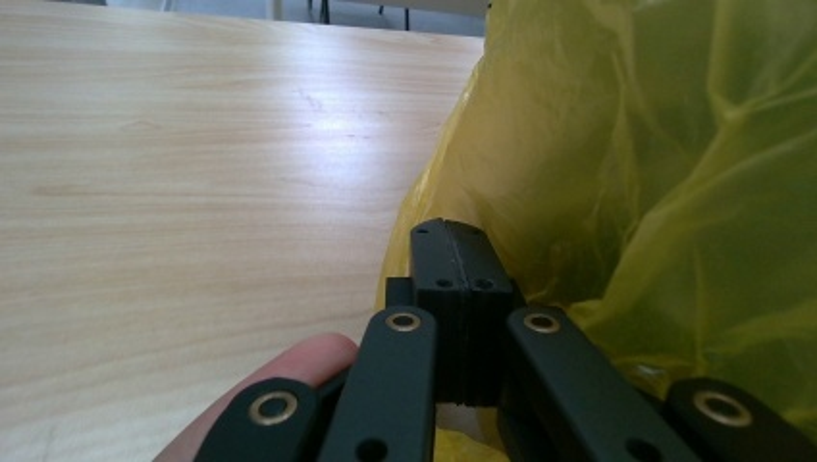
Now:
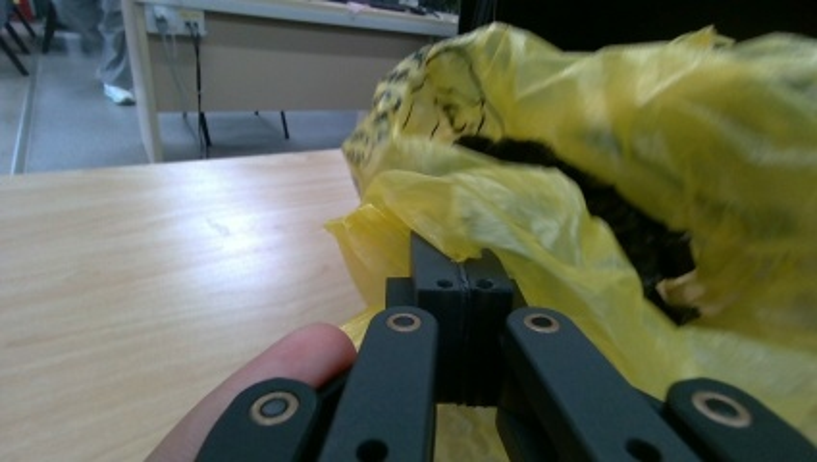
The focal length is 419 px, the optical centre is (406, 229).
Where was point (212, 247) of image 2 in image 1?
[299, 123]
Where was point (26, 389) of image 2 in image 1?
[42, 250]
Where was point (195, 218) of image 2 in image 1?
[287, 85]
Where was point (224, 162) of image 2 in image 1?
[337, 29]
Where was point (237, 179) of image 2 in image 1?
[347, 51]
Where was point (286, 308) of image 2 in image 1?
[373, 218]
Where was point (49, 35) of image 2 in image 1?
out of view
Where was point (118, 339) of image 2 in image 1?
[160, 212]
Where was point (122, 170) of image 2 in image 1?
[219, 19]
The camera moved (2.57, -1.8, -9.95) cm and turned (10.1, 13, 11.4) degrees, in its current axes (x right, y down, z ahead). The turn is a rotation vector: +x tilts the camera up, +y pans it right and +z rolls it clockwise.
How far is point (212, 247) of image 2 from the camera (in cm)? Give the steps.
Match in image 1: (299, 123)
Lens distortion: small
Corrected for the turn = (299, 123) rotated by (-10.1, -13, -11.4) degrees = (181, 227)
Shift in x = 181 - 212 = -31 px
Pixels from centre = 181 - 406 = -225 px
Depth = (focal length × move right - pixels from centre × move ahead) / shift = (419 × 2.57 - (-225) × (-9.95)) / (-31) = (1076.83 - 2238.75) / (-31) = -1161.92 / (-31) = 37.5 cm
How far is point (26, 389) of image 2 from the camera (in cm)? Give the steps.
Match in image 1: (42, 250)
Lens distortion: small
Corrected for the turn = (42, 250) rotated by (-10.1, -13, -11.4) degrees = (-171, 452)
Shift in x = -171 - 26 = -197 px
Pixels from centre = -171 - 406 = -577 px
Depth = (focal length × move right - pixels from centre × move ahead) / shift = (419 × 2.57 - (-577) × (-9.95)) / (-197) = (1076.83 - 5741.15) / (-197) = -4664.32 / (-197) = 23.7 cm
